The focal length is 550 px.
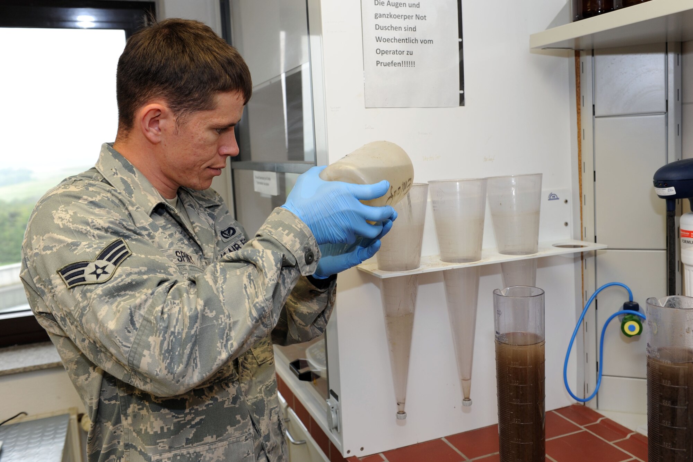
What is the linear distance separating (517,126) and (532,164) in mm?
109

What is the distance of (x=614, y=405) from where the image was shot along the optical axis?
4.82 ft

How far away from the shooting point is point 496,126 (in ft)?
4.58

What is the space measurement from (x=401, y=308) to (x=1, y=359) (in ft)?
5.91

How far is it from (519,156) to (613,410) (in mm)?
727

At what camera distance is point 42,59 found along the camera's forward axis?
2301 mm

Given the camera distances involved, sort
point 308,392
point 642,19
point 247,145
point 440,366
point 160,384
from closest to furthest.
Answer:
point 160,384 → point 642,19 → point 440,366 → point 308,392 → point 247,145

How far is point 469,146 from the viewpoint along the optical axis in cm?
137

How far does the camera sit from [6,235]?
92.0 inches

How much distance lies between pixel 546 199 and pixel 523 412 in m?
0.64

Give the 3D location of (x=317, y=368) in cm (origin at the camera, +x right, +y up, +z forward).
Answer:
(-8, -39, 159)

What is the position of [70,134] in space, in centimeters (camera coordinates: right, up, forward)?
(-119, 41, 238)

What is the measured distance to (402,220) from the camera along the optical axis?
122 cm

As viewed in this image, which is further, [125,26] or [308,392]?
[125,26]

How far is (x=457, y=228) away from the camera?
127cm

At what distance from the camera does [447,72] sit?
1.33m

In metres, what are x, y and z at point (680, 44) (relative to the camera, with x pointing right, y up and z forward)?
(0.82, 0.46, 1.34)

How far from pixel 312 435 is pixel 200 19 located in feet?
5.33

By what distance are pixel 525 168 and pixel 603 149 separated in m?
0.20

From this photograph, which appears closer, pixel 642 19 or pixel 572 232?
pixel 642 19

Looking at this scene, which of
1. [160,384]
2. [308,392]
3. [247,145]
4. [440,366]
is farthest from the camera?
[247,145]

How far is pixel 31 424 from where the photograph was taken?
6.75 feet

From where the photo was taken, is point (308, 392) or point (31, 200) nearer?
point (308, 392)
